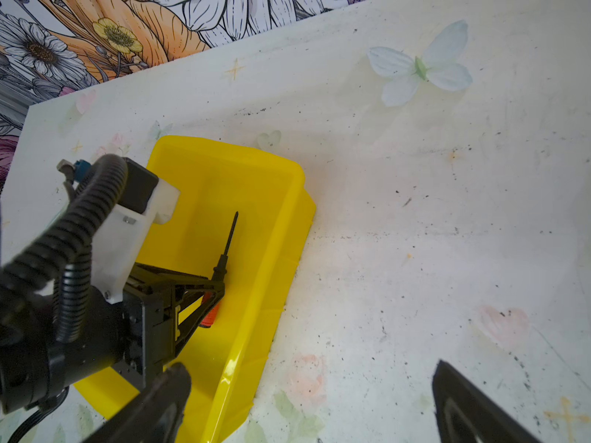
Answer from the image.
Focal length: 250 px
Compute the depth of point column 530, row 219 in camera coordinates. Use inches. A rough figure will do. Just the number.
8
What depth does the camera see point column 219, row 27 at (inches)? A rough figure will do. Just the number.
15
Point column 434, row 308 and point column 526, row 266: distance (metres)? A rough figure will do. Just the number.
0.08
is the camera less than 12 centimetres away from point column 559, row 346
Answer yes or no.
No.
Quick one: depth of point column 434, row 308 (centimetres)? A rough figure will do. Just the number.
21
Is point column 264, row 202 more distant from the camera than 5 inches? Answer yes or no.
Yes.
